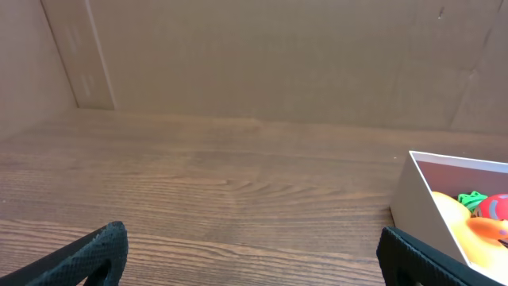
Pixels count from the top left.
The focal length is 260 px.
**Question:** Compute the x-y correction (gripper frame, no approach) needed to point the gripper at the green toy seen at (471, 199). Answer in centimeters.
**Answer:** It's 26.3 cm to the right and 12.4 cm down.

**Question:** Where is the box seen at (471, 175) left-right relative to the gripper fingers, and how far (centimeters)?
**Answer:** Probably 26.4 cm to the right.

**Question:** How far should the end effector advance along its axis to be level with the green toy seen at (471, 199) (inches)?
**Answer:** Roughly 7.0 in.

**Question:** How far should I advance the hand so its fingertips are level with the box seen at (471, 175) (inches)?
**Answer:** The box seen at (471, 175) is 7.6 in ahead.

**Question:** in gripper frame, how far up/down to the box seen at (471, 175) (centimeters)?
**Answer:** For the arm to point straight at the box seen at (471, 175), its up/down shift in the gripper's frame is 9.9 cm down.

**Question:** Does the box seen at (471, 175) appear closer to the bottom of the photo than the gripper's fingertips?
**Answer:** No.

